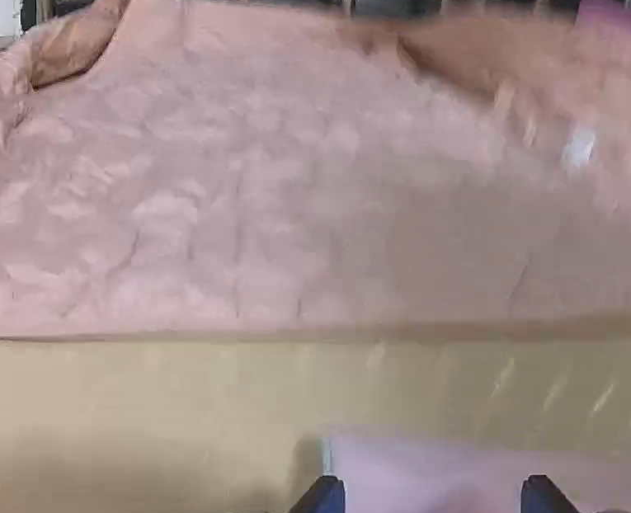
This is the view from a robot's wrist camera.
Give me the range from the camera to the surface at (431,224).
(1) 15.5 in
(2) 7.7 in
1
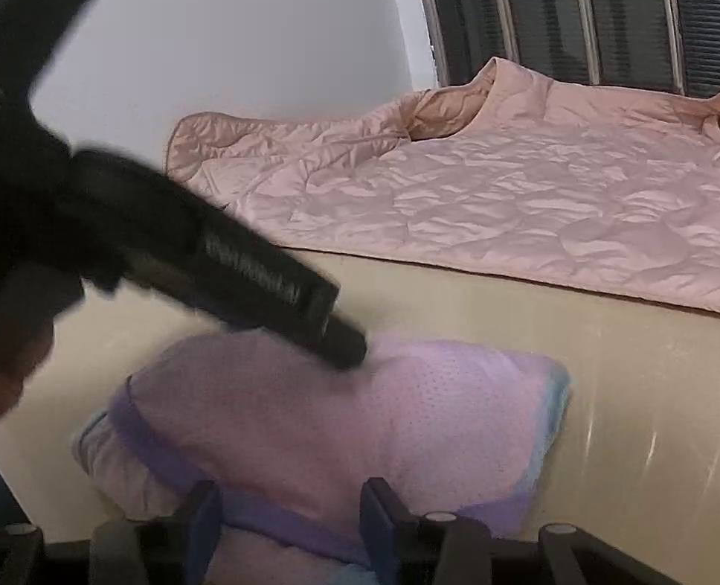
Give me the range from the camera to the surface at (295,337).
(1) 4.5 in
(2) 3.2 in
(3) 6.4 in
3
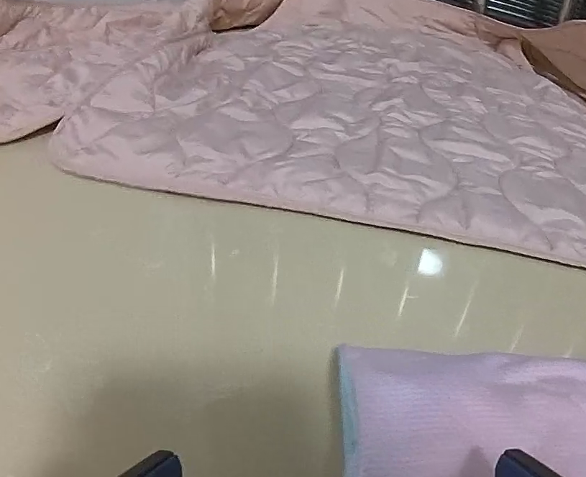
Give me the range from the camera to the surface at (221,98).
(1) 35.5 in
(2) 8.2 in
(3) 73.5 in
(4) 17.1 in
4
